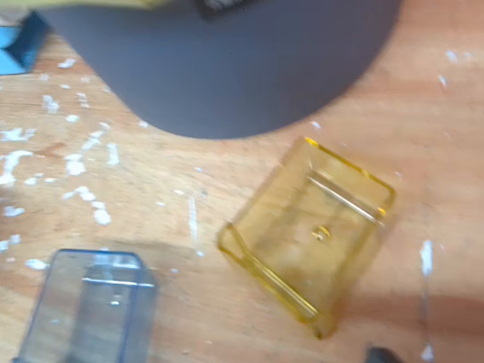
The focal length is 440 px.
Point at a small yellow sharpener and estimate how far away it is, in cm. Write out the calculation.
Location: (304, 236)
Edges: (269, 290), (369, 172)
Size in the image = √((369 - 269)² + (290 - 172)²) = 155 px
Actual size ≈ 6.9 cm
Distance from the camera = focal length × actual size / size in the image = 440 × 6.9 / 155 = 19.6 cm
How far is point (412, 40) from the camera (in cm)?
23.3
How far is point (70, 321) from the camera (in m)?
0.23
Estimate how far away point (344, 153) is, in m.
0.22
